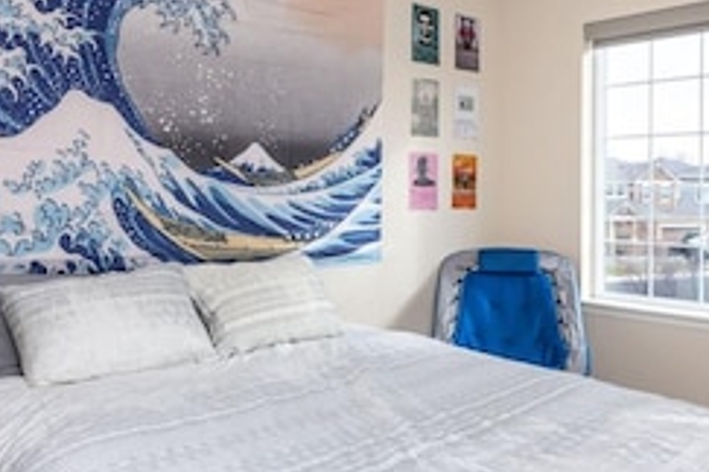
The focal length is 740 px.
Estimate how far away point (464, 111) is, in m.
4.24
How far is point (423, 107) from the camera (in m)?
3.99
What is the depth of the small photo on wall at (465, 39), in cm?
422.3
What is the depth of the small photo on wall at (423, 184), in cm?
401.0
